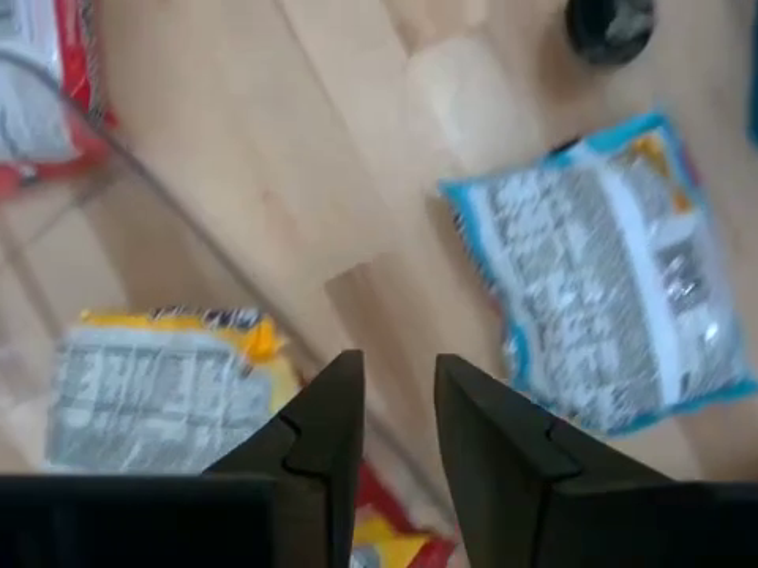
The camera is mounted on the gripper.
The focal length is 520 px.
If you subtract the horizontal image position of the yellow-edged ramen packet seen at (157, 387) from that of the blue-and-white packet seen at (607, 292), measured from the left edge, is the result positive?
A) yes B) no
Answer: A)
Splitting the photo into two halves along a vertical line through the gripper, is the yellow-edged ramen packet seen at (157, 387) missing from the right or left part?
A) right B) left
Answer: A)
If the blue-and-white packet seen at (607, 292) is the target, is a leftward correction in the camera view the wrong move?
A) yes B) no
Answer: A)
